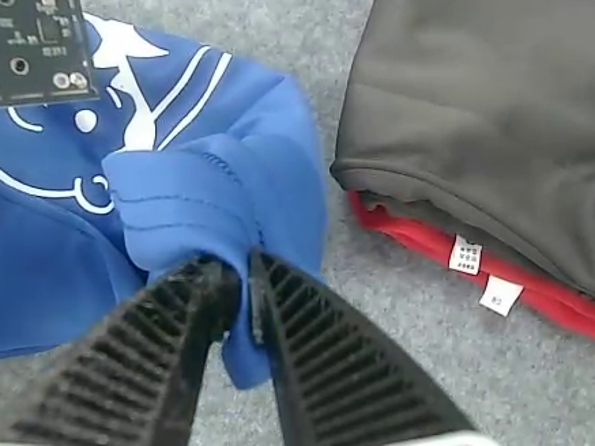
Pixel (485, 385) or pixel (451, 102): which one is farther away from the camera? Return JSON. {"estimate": "pixel (485, 385)"}
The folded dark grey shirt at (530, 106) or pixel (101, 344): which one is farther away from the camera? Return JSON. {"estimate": "folded dark grey shirt at (530, 106)"}
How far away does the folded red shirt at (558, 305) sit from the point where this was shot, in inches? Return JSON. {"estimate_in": 11.6}
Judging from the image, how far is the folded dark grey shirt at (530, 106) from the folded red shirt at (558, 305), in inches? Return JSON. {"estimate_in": 3.7}
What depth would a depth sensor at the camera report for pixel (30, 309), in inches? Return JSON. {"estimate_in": 9.8}
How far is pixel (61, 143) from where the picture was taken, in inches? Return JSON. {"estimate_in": 9.8}
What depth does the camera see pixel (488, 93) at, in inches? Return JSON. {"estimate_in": 10.3}
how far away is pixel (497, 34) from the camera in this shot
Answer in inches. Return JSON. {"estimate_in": 10.6}
